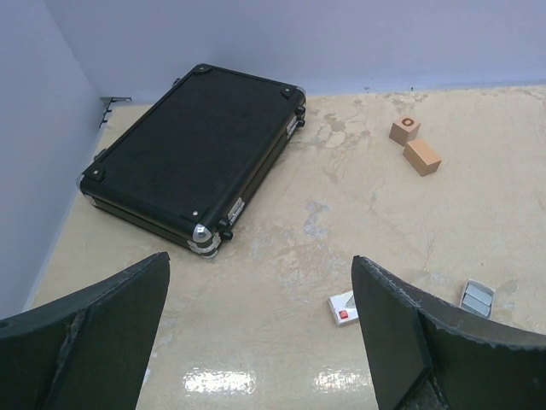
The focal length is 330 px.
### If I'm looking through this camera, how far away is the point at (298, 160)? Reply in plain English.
The depth of the point at (298, 160) is 508 mm.

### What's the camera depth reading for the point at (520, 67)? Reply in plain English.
The distance between the lens and the point at (520, 67) is 589 mm.

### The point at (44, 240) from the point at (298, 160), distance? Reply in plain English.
Measured in 3D, the distance from the point at (44, 240) to the point at (298, 160) is 375 mm.

